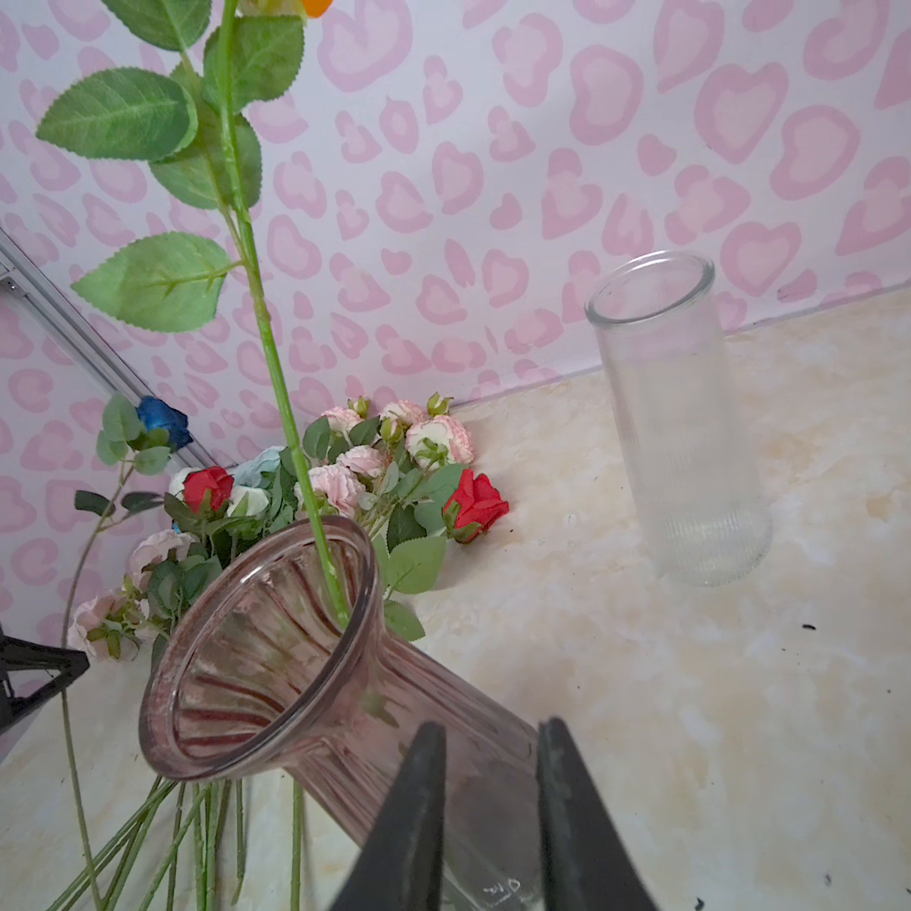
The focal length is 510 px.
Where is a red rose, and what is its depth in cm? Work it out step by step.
Pixel: (474, 507)
Edge pixels: (450, 520), (493, 486)
Size in pixels = sqrt((493 - 450)**2 + (520 - 486)**2) = 55 px
Real size ~ 4.9 cm
Distance = focal length * real size / size in pixels = 510 * 4.9 / 55 = 45.4 cm
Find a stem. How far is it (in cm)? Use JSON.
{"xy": [332, 577], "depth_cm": 20.6}
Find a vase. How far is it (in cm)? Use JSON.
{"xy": [272, 691], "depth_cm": 21.1}
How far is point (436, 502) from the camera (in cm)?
53.8
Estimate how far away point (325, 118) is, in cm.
52.8
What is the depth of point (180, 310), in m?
0.194
